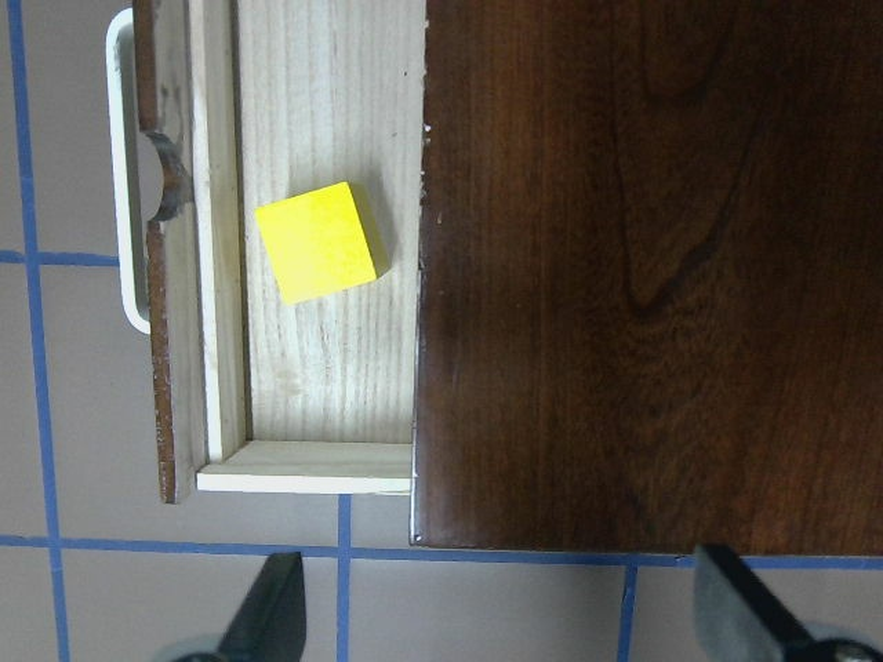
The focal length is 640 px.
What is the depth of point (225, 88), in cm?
33.9
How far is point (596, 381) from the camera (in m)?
0.29
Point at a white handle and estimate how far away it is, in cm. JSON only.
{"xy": [120, 35], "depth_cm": 31.7}
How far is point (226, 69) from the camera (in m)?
0.34
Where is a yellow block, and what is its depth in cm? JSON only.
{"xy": [320, 235], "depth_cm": 31.4}
